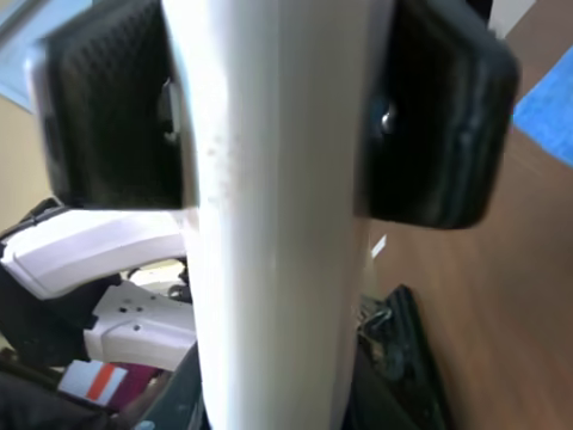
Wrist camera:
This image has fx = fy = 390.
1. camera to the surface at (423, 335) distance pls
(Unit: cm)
49.2 centimeters.
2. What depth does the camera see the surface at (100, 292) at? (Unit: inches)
13.4 inches.
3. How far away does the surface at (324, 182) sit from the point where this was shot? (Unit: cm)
6.0 centimeters.
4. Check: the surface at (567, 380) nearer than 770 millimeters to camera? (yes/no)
Yes.
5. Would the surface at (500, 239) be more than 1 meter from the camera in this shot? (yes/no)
No.
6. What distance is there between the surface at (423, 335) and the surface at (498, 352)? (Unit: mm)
107 millimeters.
